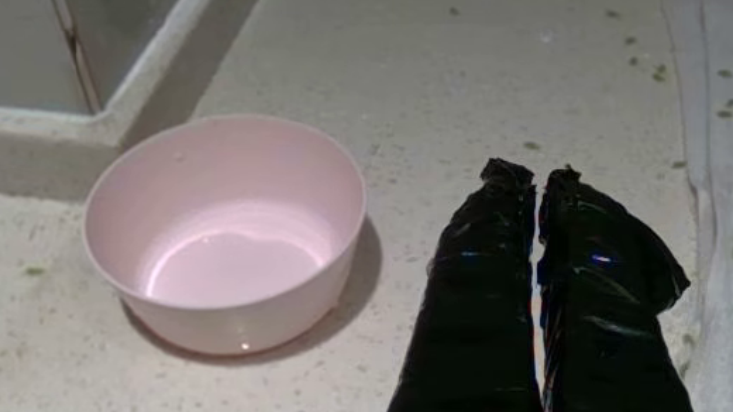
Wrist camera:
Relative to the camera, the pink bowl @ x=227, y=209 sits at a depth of 17.3 inches.
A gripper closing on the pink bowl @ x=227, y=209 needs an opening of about 4.5 inches.
